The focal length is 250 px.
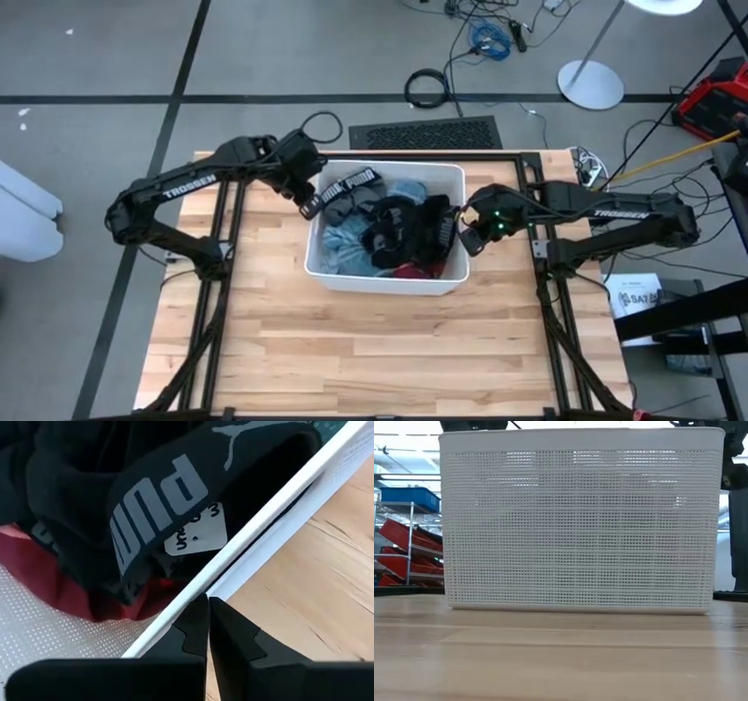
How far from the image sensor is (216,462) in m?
0.109

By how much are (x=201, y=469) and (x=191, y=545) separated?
4.6 cm

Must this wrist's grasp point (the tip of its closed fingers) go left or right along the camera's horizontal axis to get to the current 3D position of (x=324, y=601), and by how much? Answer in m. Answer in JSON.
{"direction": "right", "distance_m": 0.131}

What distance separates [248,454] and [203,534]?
0.049 meters

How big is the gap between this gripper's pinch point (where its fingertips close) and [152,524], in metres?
0.046

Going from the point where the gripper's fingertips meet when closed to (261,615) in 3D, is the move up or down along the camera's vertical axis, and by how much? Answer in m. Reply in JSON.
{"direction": "down", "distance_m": 0.042}

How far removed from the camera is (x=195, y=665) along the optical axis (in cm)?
3.4

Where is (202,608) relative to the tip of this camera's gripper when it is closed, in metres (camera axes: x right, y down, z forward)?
(-0.004, -0.002, -0.020)

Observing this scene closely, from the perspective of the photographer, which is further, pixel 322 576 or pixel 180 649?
pixel 322 576

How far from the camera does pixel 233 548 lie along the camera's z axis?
0.094 m

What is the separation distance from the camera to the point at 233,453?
0.108 meters

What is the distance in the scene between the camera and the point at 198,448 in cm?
11.1

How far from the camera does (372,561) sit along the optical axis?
0.801 ft

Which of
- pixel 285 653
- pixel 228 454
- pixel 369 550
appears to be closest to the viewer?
pixel 285 653

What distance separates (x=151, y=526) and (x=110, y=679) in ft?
0.298

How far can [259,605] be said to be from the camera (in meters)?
0.279

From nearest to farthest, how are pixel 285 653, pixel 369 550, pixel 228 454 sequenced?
pixel 285 653, pixel 228 454, pixel 369 550

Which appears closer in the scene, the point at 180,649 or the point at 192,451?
the point at 180,649

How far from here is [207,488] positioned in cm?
11.0

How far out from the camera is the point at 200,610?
0.283 ft

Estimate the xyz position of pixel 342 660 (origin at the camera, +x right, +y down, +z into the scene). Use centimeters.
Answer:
(15.3, 9.8, 24.5)

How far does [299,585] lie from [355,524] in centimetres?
8.0

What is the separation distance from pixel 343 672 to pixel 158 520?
0.096 meters

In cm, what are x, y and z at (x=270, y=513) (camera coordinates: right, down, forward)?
(3.0, -1.7, 9.0)

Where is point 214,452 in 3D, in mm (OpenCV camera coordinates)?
(12, -47, 109)

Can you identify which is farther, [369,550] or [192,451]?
[369,550]

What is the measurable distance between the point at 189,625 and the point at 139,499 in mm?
70
